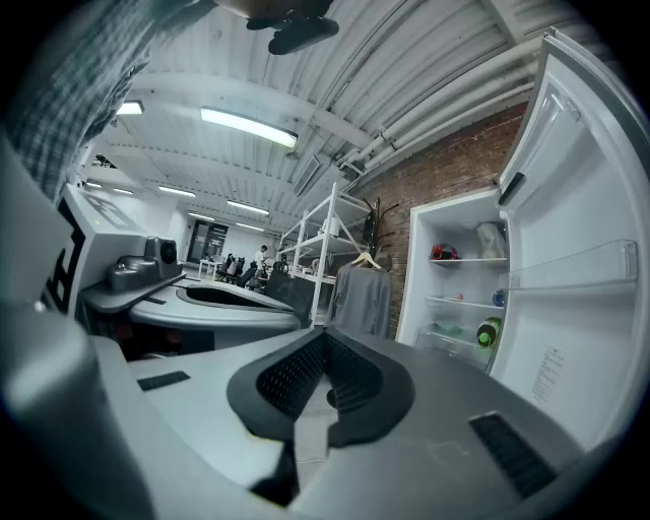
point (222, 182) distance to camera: 3.46 meters.
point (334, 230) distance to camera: 1.60 meters.
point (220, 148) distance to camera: 2.25 meters.
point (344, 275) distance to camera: 1.21 meters.
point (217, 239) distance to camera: 4.61 meters.
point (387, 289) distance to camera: 0.95 meters.
